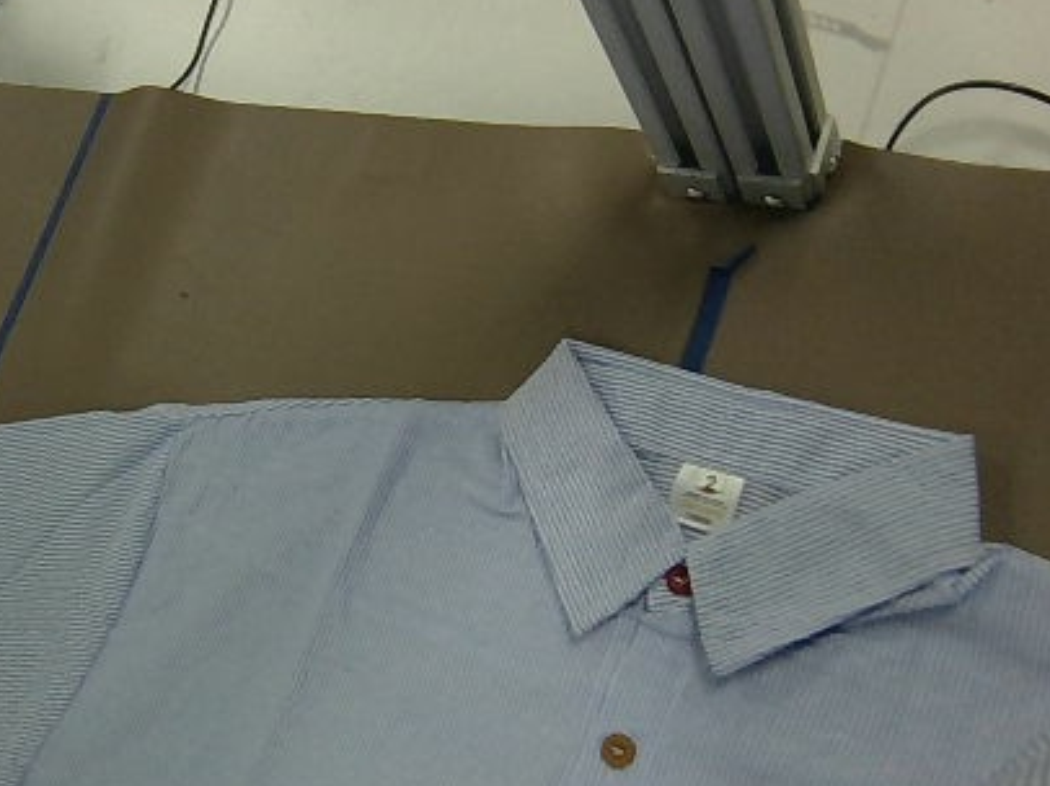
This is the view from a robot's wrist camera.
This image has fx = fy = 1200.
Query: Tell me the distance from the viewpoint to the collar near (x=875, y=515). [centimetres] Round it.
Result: 43
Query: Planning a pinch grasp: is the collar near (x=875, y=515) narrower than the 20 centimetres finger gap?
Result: Yep
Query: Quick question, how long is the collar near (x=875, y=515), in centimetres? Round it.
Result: 16
